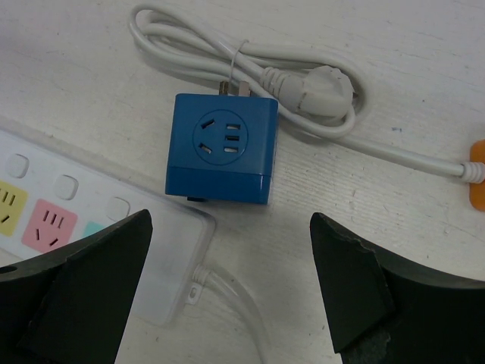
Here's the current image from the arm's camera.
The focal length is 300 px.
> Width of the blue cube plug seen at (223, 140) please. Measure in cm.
It measures about 5.8 centimeters.
